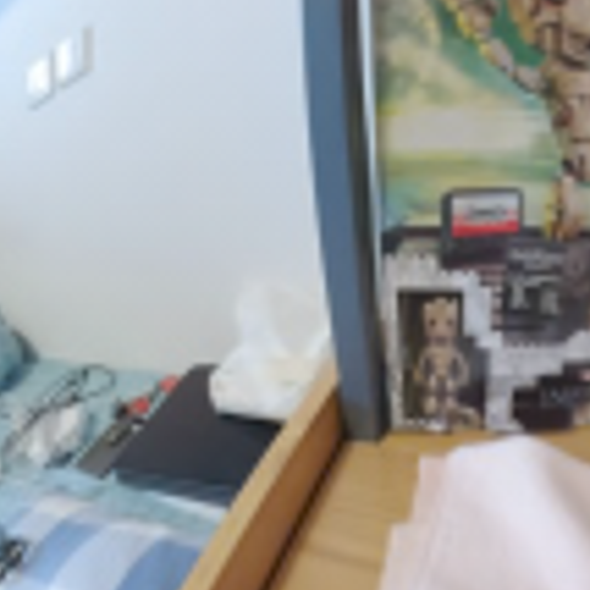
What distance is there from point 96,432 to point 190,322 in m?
0.22

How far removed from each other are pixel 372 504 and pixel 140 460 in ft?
1.21

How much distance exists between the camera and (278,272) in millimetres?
611

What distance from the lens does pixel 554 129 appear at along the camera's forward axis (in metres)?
0.24

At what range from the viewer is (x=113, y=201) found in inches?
27.35

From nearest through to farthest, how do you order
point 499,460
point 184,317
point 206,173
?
point 499,460 < point 206,173 < point 184,317

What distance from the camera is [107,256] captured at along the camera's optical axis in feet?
2.46

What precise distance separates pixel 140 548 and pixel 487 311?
0.30 metres

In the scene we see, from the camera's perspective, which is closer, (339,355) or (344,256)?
(344,256)

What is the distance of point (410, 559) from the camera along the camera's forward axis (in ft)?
0.75

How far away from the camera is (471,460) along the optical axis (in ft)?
0.89

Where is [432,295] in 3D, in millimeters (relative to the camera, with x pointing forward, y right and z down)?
(295, 85, -2)

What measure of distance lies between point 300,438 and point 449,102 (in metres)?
0.23

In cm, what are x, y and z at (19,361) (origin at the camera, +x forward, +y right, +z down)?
(96.6, -64.6, 9.6)

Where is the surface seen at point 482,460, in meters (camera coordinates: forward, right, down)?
(0.266, 0.113, 0.099)

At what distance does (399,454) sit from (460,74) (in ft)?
0.84

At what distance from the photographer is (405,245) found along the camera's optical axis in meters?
0.29

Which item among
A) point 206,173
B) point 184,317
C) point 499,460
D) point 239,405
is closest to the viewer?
point 499,460

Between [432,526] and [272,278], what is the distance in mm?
415

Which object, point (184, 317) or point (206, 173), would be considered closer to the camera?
point (206, 173)

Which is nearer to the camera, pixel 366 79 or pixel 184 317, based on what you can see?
pixel 366 79

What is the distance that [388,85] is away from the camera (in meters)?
0.26

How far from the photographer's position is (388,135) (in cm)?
26.9
